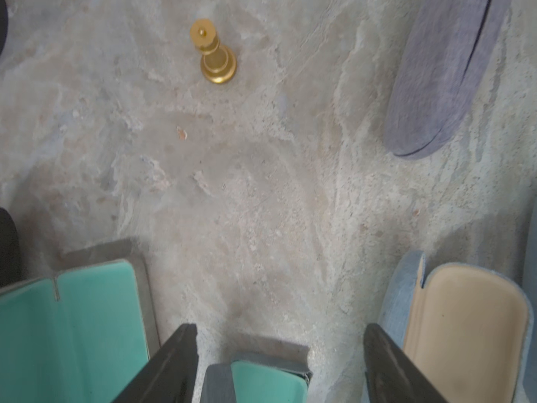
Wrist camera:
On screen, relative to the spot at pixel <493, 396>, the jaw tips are higher.
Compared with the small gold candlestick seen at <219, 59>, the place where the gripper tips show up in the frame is lower.
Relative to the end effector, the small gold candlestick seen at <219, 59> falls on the left.
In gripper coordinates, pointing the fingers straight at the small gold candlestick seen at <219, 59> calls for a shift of 48 mm to the left and 82 mm up.
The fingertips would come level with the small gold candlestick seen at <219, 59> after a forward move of 151 mm.
